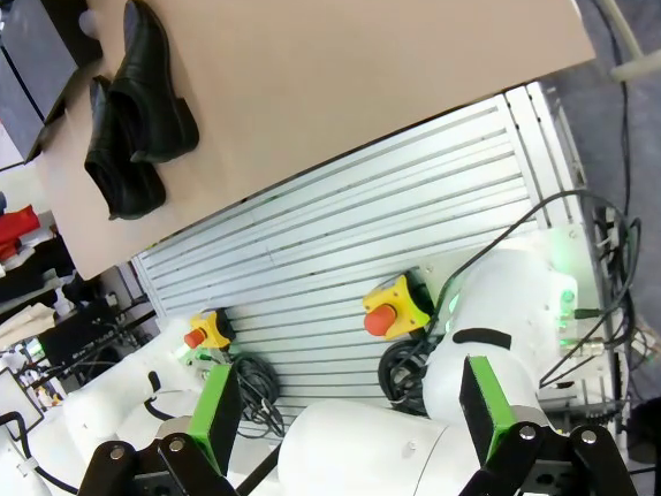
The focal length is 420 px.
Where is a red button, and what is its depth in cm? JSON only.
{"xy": [381, 318], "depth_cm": 58.0}
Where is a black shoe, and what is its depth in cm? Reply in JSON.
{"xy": [130, 185], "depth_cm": 58.9}
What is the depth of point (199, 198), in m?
0.611
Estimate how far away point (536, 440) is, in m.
0.089
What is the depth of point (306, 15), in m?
0.413
